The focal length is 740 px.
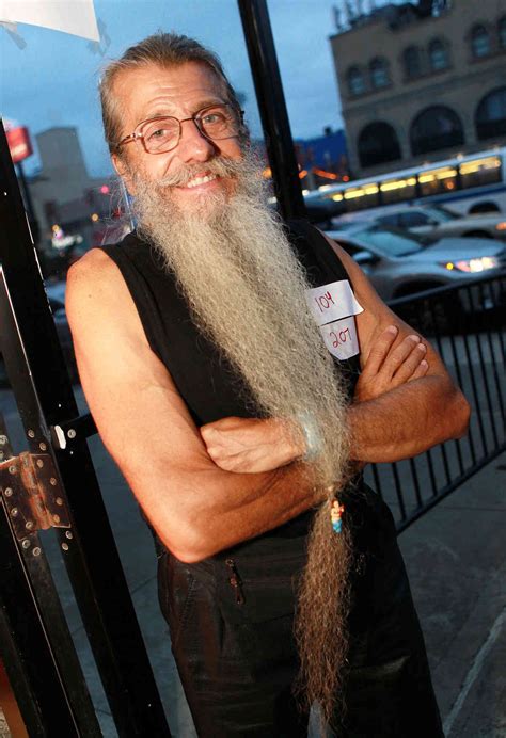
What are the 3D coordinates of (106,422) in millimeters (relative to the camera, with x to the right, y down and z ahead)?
(-303, 111, 1525)

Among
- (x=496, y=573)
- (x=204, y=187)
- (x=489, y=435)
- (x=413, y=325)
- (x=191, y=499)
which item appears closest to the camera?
(x=191, y=499)

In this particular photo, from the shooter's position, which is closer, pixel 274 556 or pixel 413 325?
pixel 274 556

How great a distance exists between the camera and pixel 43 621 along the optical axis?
163cm

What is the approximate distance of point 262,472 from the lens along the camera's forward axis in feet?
5.07

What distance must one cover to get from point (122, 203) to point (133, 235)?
0.60ft

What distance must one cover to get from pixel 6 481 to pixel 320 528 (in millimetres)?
686

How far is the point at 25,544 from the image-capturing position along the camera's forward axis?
5.24 ft

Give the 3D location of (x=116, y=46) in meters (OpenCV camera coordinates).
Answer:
(-0.33, -0.79, 1.80)

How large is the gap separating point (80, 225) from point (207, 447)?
1927cm

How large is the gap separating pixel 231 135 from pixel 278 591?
3.52 ft

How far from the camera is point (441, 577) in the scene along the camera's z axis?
147 inches

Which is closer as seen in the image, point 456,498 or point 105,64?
point 105,64

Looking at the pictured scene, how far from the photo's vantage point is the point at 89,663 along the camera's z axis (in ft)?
11.7

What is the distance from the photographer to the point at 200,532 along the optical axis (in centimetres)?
145

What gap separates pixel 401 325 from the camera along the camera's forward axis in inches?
78.9

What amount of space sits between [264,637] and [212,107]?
122cm

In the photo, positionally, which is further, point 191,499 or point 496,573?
point 496,573

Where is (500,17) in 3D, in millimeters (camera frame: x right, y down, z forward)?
(15719, -22374, 46969)

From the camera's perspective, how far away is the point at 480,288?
16.8 ft

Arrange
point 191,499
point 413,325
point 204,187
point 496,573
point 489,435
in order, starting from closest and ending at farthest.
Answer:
point 191,499
point 204,187
point 496,573
point 413,325
point 489,435

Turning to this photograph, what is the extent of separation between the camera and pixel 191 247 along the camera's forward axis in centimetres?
167

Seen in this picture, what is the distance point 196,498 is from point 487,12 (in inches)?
2116
